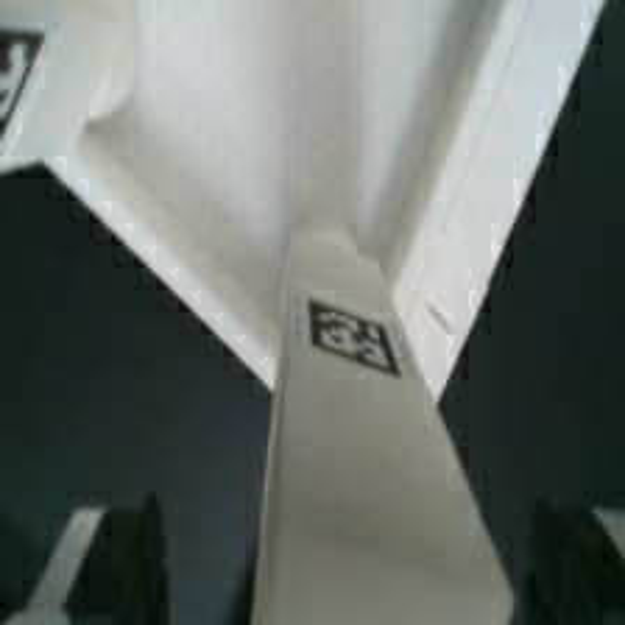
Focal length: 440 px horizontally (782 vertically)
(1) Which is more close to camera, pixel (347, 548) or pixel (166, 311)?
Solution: pixel (347, 548)
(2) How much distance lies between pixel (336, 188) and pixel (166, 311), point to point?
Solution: 77 mm
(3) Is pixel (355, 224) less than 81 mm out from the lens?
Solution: no
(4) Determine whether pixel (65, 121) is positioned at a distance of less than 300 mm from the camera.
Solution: yes
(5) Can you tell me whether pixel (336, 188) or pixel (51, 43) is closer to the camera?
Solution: pixel (51, 43)
